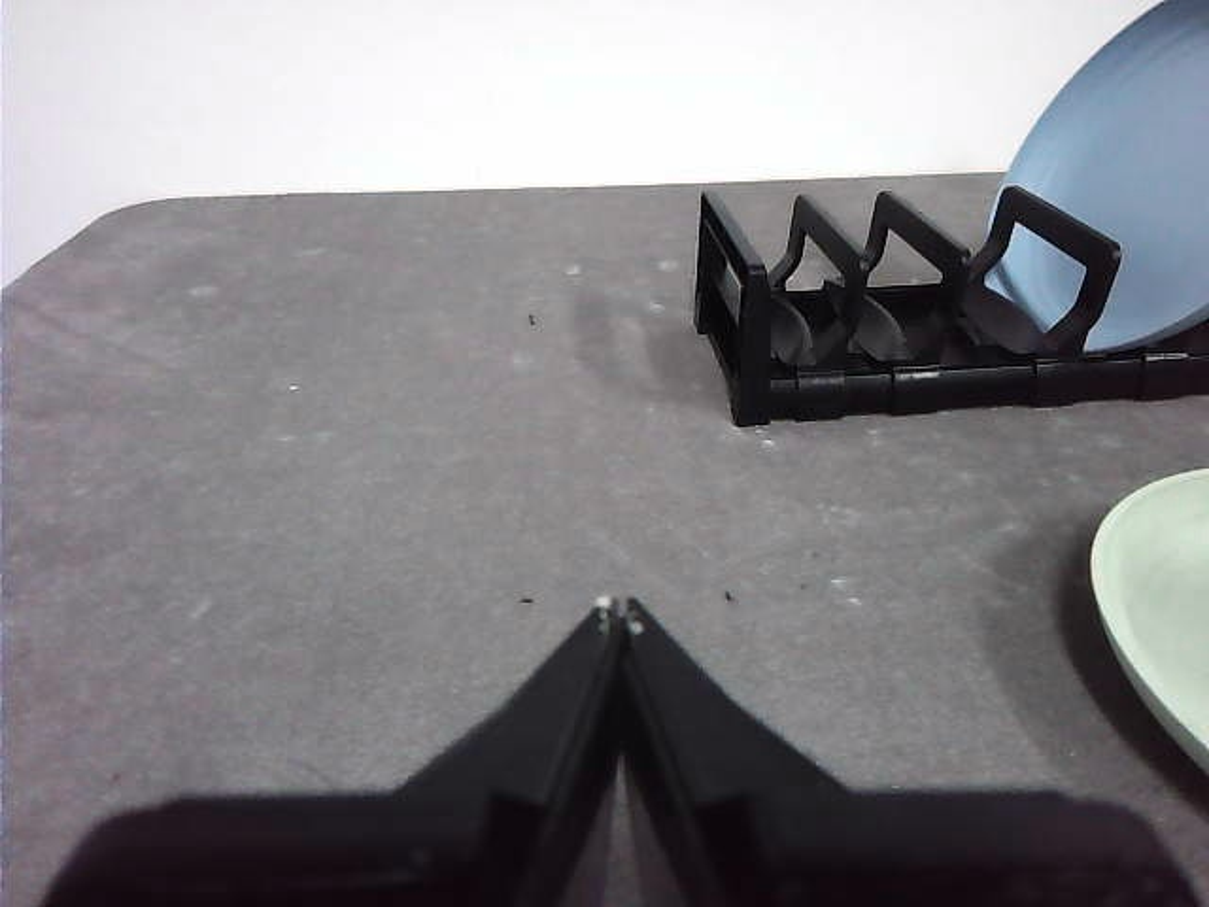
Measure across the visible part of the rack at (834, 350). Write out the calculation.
Actual size ≈ 20.4 cm
Edges: (695, 309), (1105, 301)
Apparent size = √((1105 − 695)² + (309 − 301)²) = 410 px
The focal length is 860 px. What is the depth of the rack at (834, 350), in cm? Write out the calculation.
Distance from the camera = focal length × actual size / apparent size = 860 × 20.4 / 410 = 42.8 cm
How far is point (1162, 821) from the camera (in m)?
0.23
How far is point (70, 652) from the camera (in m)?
0.29
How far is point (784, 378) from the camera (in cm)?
40.8
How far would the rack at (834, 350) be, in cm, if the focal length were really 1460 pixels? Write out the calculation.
Distance from the camera = focal length × actual size / apparent size = 1460 × 20.4 / 410 = 72.6 cm
